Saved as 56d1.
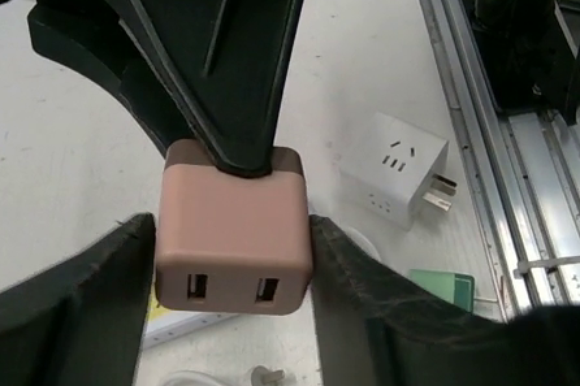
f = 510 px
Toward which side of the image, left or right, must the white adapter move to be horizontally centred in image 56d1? Left
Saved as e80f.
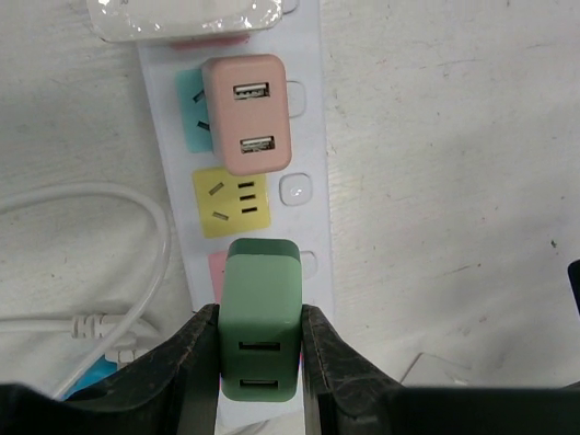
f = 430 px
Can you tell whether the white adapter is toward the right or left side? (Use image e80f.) Left
